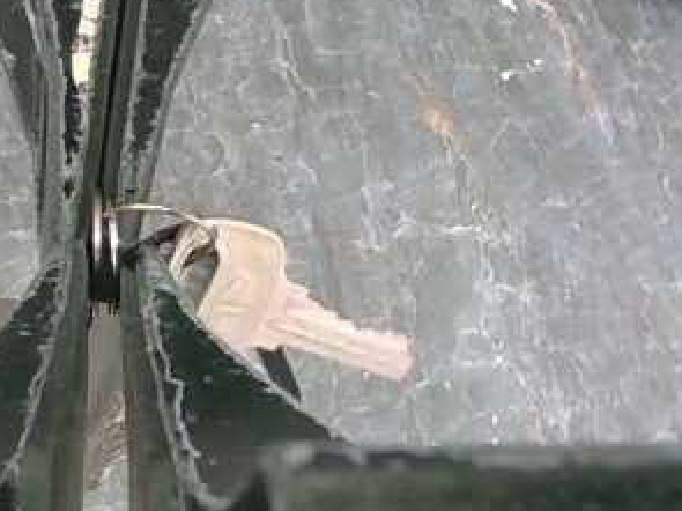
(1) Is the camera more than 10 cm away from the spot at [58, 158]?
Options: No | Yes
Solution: Yes
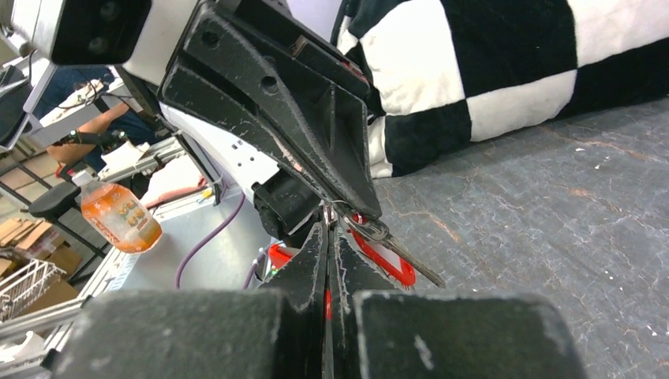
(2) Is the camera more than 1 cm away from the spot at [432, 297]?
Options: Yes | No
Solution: Yes
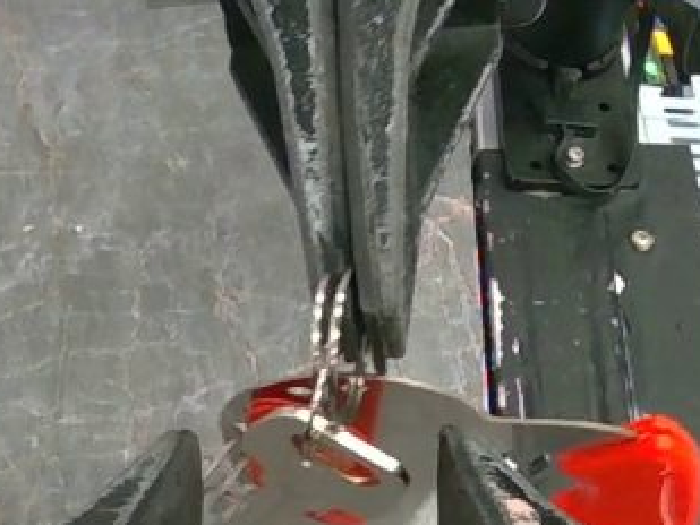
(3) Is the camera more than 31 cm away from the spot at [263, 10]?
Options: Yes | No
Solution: No
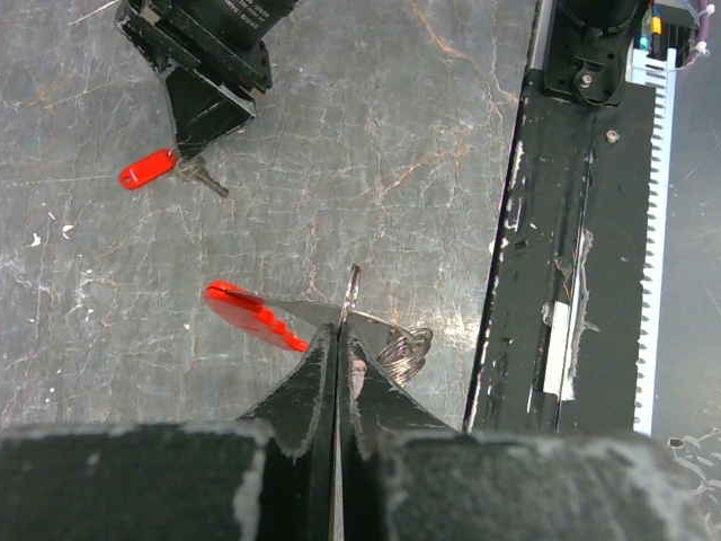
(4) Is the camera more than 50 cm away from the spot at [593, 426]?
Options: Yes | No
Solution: No
